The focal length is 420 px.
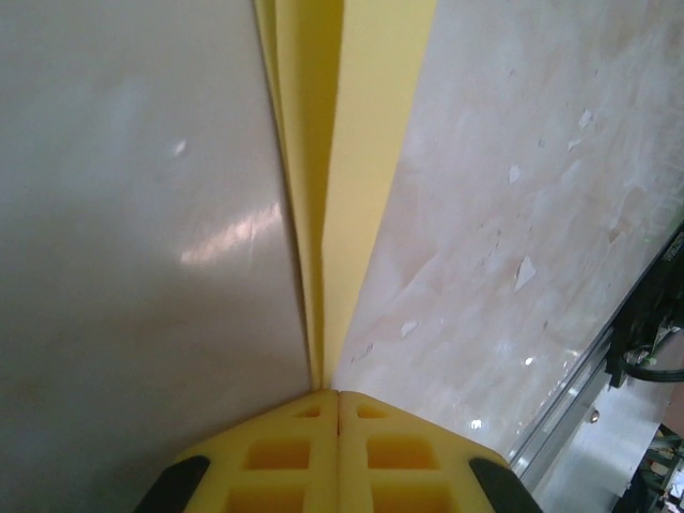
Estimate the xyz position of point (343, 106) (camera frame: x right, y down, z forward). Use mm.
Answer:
(1, -26, 71)

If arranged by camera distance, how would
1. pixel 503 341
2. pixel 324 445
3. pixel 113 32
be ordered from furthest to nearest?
pixel 503 341
pixel 324 445
pixel 113 32

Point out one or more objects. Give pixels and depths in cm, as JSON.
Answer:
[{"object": "long narrow form", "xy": [362, 161], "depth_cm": 8.0}]

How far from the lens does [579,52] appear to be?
0.126 m

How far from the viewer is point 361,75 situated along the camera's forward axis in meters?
0.072

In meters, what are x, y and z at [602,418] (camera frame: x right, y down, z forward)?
(0.213, 0.126, 0.332)

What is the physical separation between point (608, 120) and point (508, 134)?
0.248ft

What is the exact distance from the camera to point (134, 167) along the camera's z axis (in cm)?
5.4

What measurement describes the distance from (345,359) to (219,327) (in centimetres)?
3.5

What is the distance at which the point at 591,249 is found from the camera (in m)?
0.191

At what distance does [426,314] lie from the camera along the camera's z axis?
0.367ft

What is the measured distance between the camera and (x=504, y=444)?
19.0 cm

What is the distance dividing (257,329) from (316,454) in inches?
0.91

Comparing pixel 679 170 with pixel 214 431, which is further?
pixel 679 170

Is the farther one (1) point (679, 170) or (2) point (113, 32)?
(1) point (679, 170)

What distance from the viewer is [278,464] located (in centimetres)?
7.4

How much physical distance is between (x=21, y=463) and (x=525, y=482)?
253mm

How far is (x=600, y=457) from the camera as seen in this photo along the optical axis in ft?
1.313
